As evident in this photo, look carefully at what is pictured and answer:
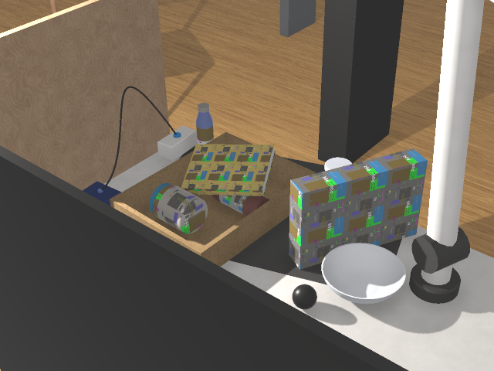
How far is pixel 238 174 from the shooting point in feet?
5.49

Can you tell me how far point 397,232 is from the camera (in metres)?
1.61

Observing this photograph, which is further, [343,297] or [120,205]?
[120,205]

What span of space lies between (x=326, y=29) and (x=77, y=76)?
1.49m

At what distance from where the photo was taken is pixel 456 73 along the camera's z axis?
1.21 m

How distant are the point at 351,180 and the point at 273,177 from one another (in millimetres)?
388

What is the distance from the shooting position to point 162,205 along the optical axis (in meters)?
1.64

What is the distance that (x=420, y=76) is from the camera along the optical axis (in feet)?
13.44

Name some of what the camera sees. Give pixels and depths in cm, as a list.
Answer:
- ball (304, 297): 142.1 cm
- jar (178, 208): 161.0 cm

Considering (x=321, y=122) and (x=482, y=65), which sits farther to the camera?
(x=482, y=65)

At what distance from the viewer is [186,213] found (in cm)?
160.2

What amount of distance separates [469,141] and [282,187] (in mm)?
1988

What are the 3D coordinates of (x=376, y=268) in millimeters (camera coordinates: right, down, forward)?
(281, 180, 1531)

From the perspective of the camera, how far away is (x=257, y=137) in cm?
357.3

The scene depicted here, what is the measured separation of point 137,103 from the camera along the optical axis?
2.00m

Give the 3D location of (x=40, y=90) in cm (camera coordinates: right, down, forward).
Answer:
(-50.2, -23.0, 171.7)

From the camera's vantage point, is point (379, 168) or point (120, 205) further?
point (120, 205)

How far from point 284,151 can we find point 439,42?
1.62 metres
